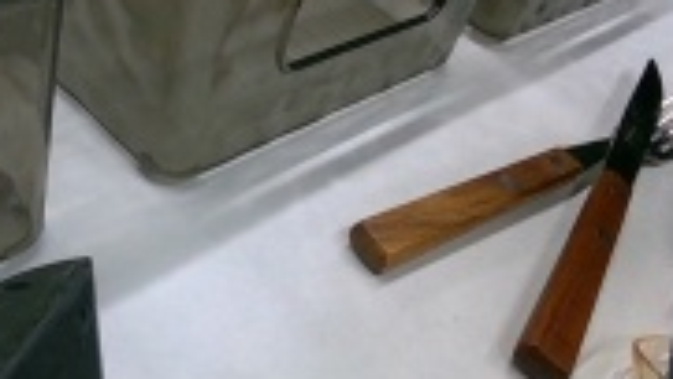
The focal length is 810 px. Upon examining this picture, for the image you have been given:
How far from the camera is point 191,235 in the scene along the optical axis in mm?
222

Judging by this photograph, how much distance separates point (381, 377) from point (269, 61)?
0.091 meters

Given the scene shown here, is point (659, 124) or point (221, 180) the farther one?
point (659, 124)

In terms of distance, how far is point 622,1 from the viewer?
0.432 meters

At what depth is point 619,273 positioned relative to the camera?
10.55 inches

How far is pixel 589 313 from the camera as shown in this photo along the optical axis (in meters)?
0.235

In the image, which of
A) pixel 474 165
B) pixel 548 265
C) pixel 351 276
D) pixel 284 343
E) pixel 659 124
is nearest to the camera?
pixel 284 343

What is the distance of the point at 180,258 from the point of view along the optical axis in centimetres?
21.6

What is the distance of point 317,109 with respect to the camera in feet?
0.881

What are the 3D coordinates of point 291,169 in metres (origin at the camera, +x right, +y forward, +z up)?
(-0.014, 0.256, 0.006)

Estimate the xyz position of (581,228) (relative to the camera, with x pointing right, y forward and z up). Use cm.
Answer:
(7.9, 26.0, -1.3)

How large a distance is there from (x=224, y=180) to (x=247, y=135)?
0.015 meters

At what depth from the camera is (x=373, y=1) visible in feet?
1.125

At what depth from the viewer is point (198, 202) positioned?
0.764 feet

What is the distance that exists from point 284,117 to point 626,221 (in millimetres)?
130

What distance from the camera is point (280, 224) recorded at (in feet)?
0.776

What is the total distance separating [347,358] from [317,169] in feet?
0.240

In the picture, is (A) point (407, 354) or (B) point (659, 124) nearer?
(A) point (407, 354)

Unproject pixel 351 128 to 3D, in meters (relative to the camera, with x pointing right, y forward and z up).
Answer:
(0.005, 0.281, 0.021)

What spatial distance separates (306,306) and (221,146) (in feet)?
0.180

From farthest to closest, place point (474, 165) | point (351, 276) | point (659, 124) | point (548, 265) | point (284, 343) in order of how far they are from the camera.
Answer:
point (659, 124) → point (474, 165) → point (548, 265) → point (351, 276) → point (284, 343)

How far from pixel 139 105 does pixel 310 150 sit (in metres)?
0.063
